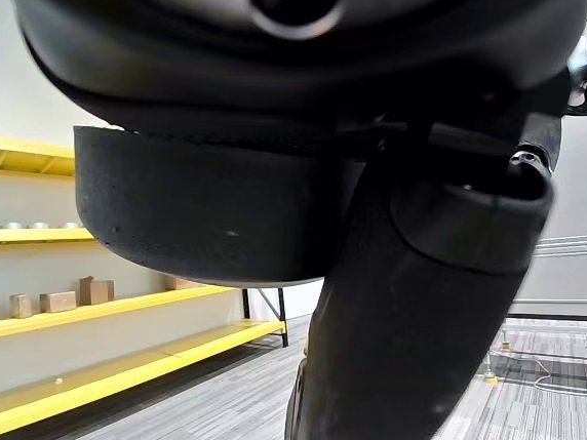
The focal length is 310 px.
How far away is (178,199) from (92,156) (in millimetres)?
26

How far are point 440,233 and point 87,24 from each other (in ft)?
0.248

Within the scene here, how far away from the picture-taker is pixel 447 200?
0.201 feet

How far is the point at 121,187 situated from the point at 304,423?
3.53 inches

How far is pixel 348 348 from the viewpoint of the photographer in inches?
3.13

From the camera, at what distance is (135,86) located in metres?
0.063

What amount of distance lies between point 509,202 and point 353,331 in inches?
1.78

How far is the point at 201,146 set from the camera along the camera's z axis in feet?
0.255

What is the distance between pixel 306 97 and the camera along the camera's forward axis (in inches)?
2.44

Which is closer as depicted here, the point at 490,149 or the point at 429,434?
the point at 490,149

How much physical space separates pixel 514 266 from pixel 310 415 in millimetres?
74

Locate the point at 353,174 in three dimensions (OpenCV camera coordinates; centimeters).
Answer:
(1.6, -1.2, 8.2)

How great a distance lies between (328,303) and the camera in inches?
3.32

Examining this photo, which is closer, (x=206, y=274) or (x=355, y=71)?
(x=355, y=71)

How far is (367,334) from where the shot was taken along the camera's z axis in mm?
76

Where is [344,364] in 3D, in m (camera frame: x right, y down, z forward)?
(0.014, 0.039, 0.083)

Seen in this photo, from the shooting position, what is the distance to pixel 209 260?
0.285 feet

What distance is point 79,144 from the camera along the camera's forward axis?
89mm

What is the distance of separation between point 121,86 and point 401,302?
0.243 ft

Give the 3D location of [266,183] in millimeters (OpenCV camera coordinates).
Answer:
(-7, -9, 80)
